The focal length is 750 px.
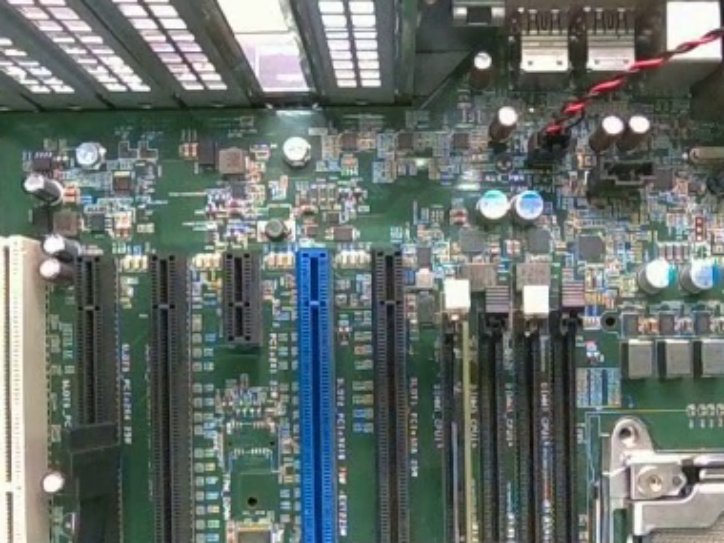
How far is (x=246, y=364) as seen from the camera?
0.216 meters

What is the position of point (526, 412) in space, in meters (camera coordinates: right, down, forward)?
(0.047, 0.040, 0.209)

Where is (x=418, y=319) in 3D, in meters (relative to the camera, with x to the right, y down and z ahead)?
(0.016, 0.014, 0.214)

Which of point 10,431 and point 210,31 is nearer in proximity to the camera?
point 210,31

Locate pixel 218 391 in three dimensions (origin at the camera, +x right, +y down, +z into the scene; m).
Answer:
(-0.041, 0.035, 0.215)

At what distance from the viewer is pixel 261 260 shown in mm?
219

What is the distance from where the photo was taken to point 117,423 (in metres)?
0.214

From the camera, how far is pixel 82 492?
190 millimetres

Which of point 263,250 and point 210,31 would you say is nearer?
point 210,31

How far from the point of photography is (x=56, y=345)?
219 millimetres

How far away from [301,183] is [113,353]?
0.237 feet

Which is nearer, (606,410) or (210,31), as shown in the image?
(210,31)

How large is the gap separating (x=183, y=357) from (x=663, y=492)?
0.141 m

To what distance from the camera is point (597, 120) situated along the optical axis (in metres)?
0.218

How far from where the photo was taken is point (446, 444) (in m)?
0.210

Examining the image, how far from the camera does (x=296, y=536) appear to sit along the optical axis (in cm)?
21.0

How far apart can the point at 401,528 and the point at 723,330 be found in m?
0.109

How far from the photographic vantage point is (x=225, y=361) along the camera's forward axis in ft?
0.709

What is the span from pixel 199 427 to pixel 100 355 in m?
0.034

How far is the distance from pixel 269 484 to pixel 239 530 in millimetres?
16

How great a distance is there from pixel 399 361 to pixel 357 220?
42 mm
